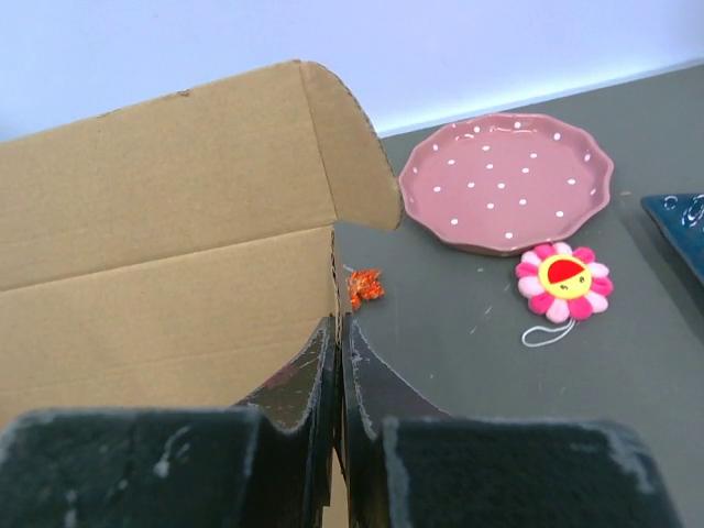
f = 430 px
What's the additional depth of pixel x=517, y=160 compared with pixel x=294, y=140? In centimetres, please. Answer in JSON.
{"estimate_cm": 28.4}
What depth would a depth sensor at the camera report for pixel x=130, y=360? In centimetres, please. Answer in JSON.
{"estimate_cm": 20.5}
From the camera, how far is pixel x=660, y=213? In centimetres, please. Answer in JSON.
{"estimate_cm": 34.0}
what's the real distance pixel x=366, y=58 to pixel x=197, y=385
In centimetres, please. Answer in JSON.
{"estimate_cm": 42.1}
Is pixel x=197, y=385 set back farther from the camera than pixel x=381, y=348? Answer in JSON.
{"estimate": false}
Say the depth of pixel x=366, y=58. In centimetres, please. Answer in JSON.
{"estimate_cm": 49.1}
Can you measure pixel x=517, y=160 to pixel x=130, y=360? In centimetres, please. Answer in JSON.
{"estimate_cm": 39.6}
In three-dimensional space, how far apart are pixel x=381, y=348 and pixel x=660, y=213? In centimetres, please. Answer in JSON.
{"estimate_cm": 24.8}
